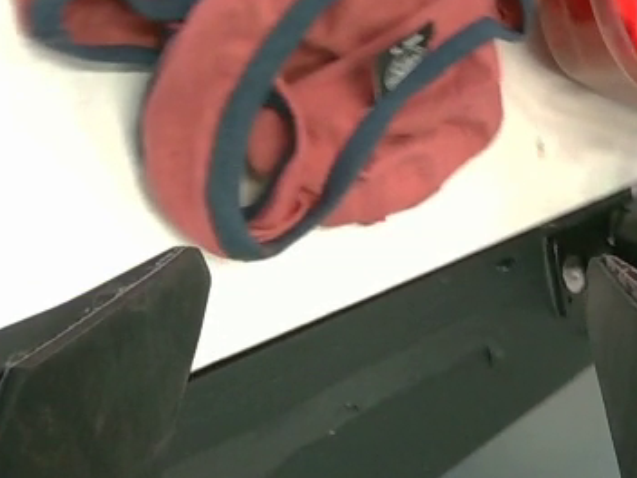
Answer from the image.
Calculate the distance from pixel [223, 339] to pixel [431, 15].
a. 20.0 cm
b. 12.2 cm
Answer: a
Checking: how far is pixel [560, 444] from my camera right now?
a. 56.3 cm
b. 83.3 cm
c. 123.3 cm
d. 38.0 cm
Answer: a
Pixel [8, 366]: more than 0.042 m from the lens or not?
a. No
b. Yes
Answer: b
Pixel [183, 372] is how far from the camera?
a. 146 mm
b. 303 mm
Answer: a
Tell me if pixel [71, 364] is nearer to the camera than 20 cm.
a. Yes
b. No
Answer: a
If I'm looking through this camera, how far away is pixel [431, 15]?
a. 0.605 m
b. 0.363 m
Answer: b
